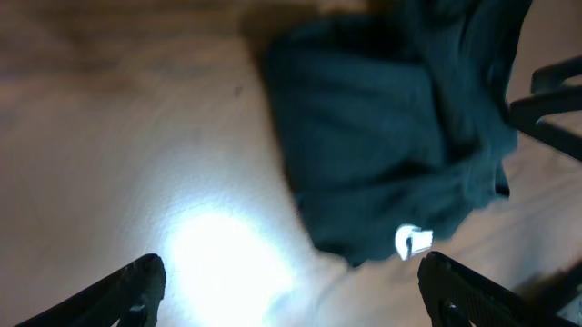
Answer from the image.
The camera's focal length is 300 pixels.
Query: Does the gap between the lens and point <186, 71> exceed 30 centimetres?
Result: no
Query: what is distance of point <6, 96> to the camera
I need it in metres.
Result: 0.145
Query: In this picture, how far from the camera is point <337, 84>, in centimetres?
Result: 17.7
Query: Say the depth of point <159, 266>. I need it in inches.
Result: 3.7
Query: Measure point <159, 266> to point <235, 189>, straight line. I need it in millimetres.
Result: 109
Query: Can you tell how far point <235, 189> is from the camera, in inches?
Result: 7.9
